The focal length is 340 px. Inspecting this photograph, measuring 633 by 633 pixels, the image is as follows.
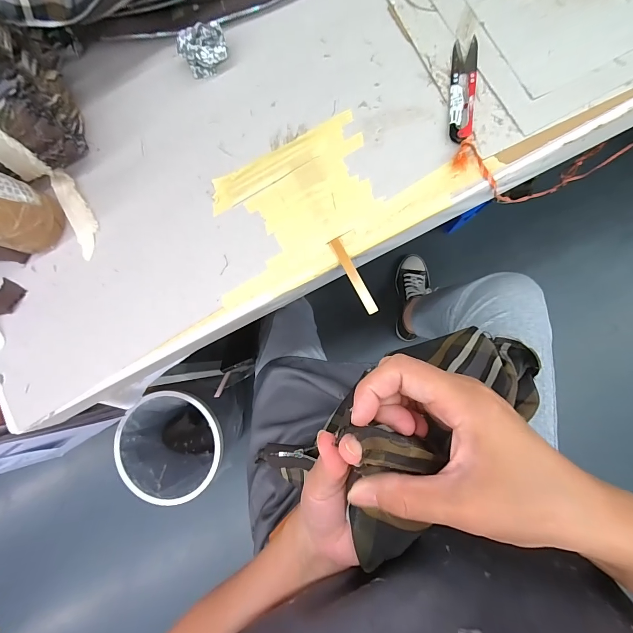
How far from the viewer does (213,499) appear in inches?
61.12

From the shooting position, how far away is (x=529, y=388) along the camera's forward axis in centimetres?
26.3

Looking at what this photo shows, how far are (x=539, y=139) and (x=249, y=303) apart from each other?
30.8cm

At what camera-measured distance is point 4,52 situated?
0.981ft

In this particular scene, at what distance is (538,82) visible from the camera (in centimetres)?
31.0

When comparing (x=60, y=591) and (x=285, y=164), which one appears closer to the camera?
(x=285, y=164)

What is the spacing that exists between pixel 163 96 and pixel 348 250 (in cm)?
26.8

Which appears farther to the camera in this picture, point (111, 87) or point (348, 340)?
point (348, 340)

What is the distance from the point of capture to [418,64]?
1.085ft

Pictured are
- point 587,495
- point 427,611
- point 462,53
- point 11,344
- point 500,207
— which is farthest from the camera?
point 500,207

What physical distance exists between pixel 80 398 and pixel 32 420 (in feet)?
0.177

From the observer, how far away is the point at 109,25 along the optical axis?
1.164ft

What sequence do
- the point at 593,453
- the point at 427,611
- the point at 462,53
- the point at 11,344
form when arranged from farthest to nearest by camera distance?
the point at 593,453 → the point at 11,344 → the point at 462,53 → the point at 427,611

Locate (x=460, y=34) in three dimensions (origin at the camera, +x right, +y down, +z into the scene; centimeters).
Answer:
(13.9, -27.2, 32.7)

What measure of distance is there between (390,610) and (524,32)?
0.474 metres

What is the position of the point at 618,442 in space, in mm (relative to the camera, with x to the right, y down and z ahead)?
(1009, 422, 1135)

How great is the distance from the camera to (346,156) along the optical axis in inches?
13.05

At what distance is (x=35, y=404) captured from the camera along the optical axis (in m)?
0.350

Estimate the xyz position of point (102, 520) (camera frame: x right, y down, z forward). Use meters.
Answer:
(-0.819, 0.778, 1.299)

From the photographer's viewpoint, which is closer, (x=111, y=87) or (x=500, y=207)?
(x=111, y=87)

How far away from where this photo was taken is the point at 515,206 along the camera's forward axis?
95.6 centimetres

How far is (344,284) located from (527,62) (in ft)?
2.443

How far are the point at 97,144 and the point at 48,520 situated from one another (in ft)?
4.566
